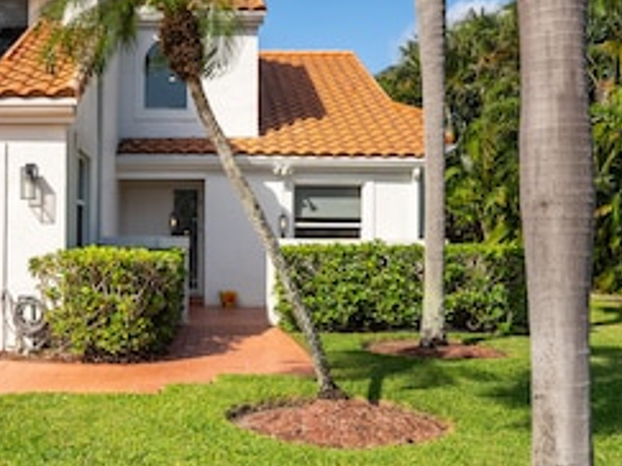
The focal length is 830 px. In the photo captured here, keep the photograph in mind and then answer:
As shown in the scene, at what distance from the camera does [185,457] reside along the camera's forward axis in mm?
6220

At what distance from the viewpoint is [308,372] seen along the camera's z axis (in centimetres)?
1010

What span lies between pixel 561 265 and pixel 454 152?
23.3 meters

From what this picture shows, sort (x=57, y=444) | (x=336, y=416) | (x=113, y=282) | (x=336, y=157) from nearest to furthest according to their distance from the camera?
(x=57, y=444) < (x=336, y=416) < (x=113, y=282) < (x=336, y=157)

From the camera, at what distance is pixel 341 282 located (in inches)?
551

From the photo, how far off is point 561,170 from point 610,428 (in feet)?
13.5

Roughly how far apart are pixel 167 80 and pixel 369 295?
7232mm

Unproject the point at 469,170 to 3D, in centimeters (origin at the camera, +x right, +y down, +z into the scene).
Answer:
(462, -189, 2619)

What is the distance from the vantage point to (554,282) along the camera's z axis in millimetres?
4580

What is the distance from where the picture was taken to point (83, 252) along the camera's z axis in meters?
10.4

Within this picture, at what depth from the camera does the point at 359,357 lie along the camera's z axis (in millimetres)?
11463

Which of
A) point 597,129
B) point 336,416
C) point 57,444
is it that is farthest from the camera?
point 597,129

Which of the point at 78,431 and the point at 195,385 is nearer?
the point at 78,431

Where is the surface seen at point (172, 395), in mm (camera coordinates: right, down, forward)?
(-1445, 1686, 8413)

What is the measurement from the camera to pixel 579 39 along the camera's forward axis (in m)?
4.64

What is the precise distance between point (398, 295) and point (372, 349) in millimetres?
2227

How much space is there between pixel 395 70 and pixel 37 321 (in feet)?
109

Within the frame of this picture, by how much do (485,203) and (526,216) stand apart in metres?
21.4

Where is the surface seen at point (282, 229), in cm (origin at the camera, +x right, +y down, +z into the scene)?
(-65, -7, 1740)

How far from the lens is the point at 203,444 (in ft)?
21.7

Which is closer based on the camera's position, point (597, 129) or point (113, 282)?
point (113, 282)

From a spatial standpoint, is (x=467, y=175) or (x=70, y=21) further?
(x=467, y=175)

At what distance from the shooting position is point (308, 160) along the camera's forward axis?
17.5 metres
